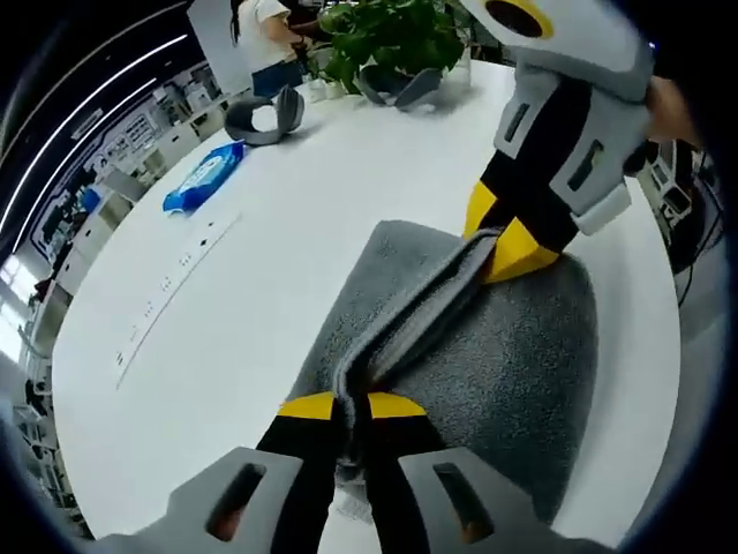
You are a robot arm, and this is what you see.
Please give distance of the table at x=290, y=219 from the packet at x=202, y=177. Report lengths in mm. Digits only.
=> 251
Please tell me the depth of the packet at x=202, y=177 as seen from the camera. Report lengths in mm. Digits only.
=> 337
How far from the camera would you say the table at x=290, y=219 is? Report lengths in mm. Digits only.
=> 246
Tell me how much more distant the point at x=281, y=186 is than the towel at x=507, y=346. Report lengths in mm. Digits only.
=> 180
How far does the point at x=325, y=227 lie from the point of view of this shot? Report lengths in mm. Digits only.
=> 226
